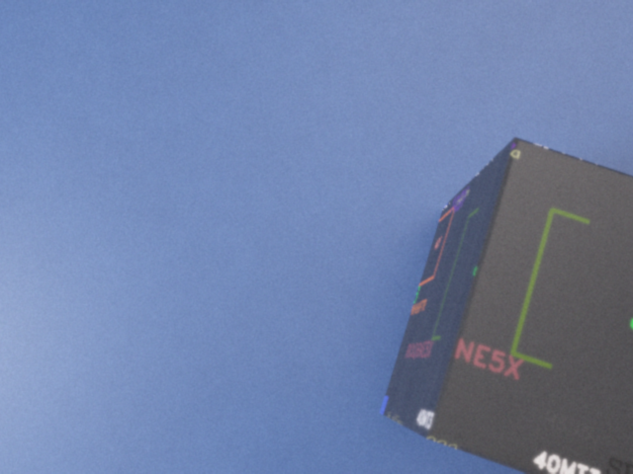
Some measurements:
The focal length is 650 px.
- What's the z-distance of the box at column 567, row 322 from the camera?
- 5.0 inches
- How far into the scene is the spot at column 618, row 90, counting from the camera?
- 8.1 inches
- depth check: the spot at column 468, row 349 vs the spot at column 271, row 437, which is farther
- The spot at column 271, row 437
